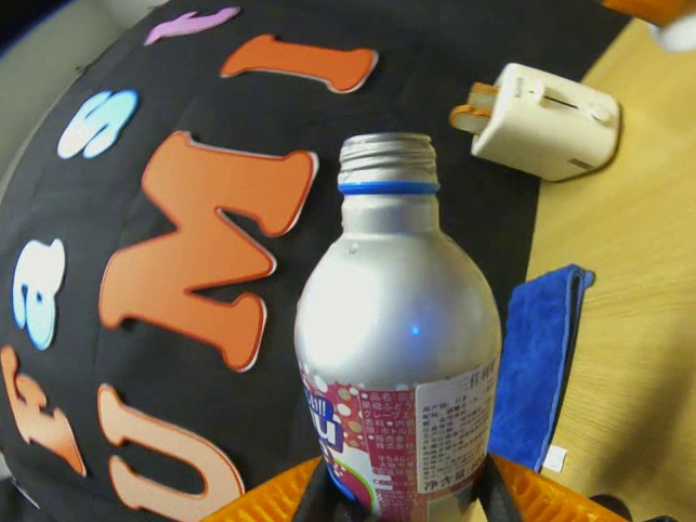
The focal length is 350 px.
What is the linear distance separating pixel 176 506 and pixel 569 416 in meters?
0.482

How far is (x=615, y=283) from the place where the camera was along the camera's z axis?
225 mm

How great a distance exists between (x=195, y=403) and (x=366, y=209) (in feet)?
1.168

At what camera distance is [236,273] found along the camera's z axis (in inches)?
14.19

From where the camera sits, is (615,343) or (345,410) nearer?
(345,410)

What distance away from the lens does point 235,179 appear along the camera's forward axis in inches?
15.47

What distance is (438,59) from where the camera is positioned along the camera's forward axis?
0.495 meters

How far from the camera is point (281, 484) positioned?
0.096 metres

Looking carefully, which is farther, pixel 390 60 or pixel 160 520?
pixel 390 60

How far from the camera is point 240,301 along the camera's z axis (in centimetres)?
35.5

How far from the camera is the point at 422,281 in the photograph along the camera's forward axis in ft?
0.260

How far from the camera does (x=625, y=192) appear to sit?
0.242 metres

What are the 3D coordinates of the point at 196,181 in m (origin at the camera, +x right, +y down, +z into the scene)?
(-0.190, -0.117, 0.394)

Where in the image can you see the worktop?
(686,396)

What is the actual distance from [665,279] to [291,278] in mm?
343

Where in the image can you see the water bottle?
(395,353)

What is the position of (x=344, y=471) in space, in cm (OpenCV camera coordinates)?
(-0.4, 7.4, 8.9)

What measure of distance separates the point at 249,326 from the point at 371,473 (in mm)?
288
